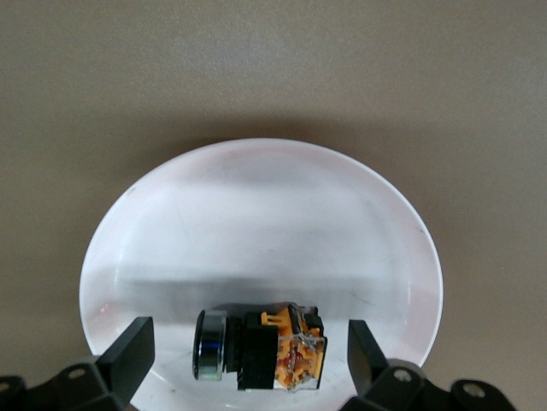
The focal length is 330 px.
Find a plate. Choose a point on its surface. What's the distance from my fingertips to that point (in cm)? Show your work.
Where the fingertips would meet: at (253, 327), depth ≈ 16.4 cm
Plate: at (253, 220), depth ≈ 17.4 cm
Ahead = object depth − fingertip depth = 17.4 − 16.4 = 1.0 cm
Right of the fingertips ≈ -0.1 cm
Down from the fingertips ≈ -5.3 cm
Straight-line distance = √(ahead² + right² + down²) = √(1.0² + (-0.1)² + (-5.3)²) = 5.4 cm
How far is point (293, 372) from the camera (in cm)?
17.1
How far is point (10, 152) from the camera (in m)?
0.161
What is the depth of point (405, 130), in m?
0.165
